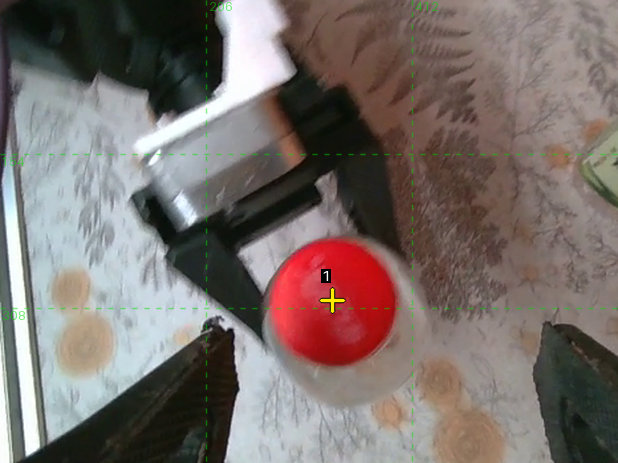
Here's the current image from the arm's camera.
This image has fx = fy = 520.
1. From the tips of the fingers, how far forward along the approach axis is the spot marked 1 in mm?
22 mm.
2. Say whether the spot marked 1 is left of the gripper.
Yes.
